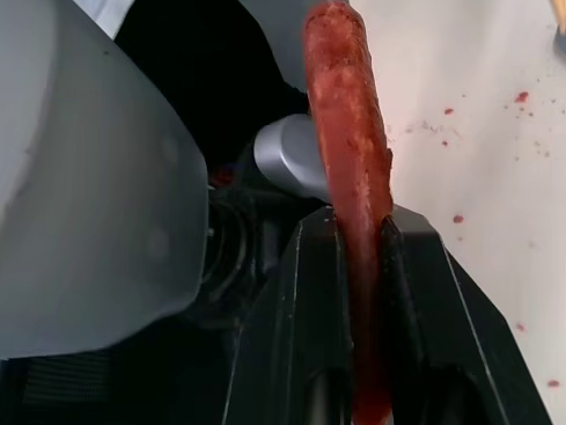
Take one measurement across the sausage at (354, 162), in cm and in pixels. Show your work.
Physical size ≈ 8.0 cm
Edge pixels: (332, 0), (390, 412)
Apparent size = √((390 - 332)² + (412 - 0)²) = 416 px
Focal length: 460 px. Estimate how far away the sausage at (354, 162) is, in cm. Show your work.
Distance = focal length × physical size / apparent size = 460 × 8.0 / 416 = 8.8 cm
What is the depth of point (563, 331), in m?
0.213
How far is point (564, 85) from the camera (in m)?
0.247
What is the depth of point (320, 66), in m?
0.091
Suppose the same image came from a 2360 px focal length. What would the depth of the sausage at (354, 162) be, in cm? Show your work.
Distance = focal length × physical size / apparent size = 2360 × 8.0 / 416 = 45.4 cm
